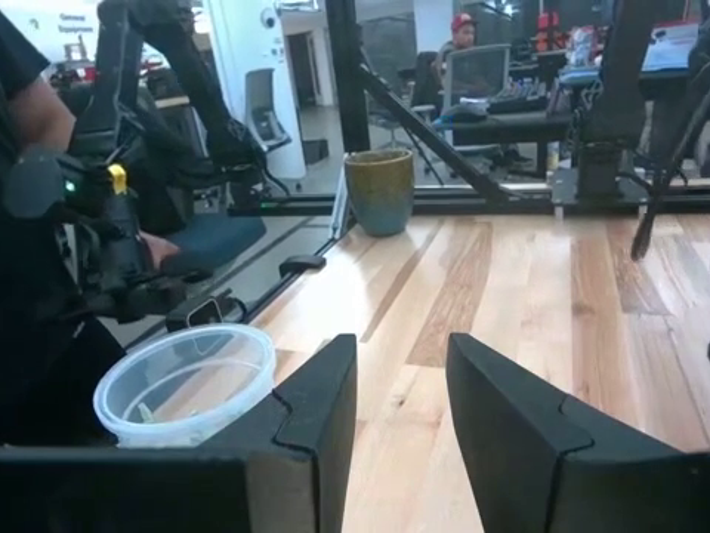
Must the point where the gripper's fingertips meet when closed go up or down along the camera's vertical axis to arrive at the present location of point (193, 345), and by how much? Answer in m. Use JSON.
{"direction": "down", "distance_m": 0.036}

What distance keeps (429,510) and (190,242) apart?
1.659 metres

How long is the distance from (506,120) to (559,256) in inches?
29.28

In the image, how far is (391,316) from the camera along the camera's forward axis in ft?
1.621

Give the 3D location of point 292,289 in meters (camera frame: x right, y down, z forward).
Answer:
(-0.076, 0.028, 0.583)

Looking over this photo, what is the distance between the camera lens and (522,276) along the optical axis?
0.539 meters

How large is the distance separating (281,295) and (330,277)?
6.6cm

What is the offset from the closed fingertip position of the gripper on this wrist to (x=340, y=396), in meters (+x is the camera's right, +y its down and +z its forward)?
(-0.013, 0.002, -0.031)

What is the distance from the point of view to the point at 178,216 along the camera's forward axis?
5.987 ft

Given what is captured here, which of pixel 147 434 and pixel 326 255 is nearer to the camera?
pixel 147 434

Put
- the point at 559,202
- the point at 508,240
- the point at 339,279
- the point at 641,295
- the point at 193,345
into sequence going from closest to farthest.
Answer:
the point at 193,345 → the point at 641,295 → the point at 339,279 → the point at 508,240 → the point at 559,202

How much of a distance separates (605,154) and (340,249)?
0.391 meters

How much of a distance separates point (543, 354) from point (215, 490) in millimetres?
407

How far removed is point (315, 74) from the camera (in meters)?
4.600

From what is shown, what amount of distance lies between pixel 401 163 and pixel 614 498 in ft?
2.119

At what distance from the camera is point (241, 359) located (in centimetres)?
32.5

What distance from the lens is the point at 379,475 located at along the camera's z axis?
1.004 ft

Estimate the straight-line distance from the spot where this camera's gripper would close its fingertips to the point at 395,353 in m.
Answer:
0.328

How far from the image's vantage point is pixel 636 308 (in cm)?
44.7

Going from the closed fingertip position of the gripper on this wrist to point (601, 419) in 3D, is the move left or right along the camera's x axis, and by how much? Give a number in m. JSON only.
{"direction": "right", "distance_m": 0.023}

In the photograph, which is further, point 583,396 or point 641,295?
point 641,295

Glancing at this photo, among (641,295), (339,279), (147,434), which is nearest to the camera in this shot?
(147,434)

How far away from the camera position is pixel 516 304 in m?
0.484

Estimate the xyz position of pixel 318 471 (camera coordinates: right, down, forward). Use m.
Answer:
(-0.005, 0.027, 0.062)

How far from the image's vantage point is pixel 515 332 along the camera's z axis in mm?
436

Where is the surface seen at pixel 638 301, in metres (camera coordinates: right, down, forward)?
(0.272, 0.033, 0.458)
